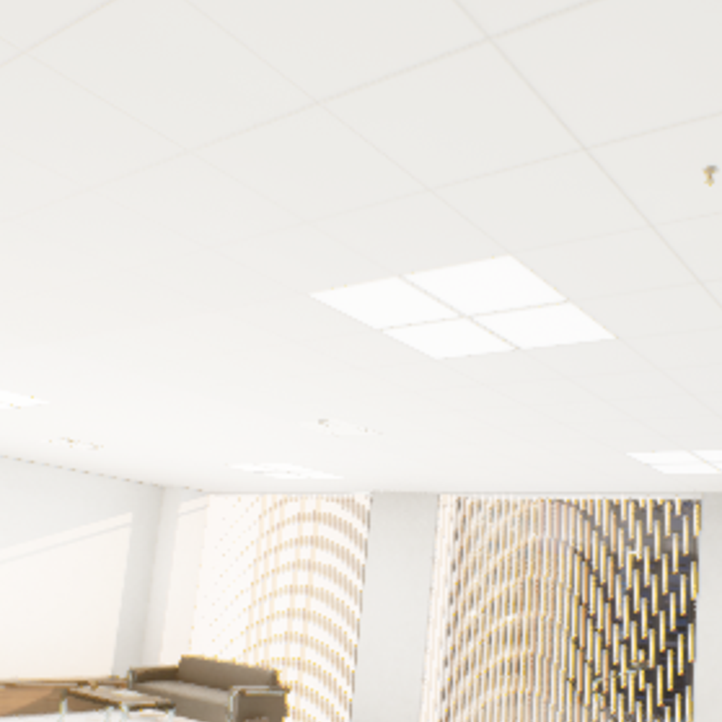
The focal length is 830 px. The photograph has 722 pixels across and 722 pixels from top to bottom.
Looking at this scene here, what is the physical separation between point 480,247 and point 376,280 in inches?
21.4

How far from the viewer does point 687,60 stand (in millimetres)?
1888

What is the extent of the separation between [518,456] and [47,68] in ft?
17.0

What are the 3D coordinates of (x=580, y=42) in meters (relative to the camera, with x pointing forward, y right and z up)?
(1.88, 0.48, 0.67)

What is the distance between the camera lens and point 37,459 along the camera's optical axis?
1007 centimetres

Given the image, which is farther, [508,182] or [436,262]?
[436,262]

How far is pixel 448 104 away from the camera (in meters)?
2.16

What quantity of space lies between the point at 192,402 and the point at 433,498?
4.28 meters

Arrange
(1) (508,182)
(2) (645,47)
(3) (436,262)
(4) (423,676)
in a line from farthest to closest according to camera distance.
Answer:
(4) (423,676), (3) (436,262), (1) (508,182), (2) (645,47)

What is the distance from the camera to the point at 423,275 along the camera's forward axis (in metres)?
3.23

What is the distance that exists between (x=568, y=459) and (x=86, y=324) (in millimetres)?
3928

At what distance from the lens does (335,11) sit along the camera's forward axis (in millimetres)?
1894

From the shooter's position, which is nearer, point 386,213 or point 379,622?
point 386,213

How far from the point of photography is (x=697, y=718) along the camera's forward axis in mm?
6959

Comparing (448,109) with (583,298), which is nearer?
(448,109)

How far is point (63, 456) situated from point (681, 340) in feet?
25.5

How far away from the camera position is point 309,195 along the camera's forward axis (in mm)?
2715

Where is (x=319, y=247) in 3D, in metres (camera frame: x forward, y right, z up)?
(3.09, -0.14, 0.39)

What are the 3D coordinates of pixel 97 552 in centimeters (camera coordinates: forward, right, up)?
(1092, -346, -259)

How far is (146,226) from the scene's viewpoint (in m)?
3.09

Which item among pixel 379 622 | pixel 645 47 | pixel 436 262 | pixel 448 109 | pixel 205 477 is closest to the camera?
pixel 645 47

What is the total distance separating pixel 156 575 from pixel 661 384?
29.3ft

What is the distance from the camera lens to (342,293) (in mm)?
3520
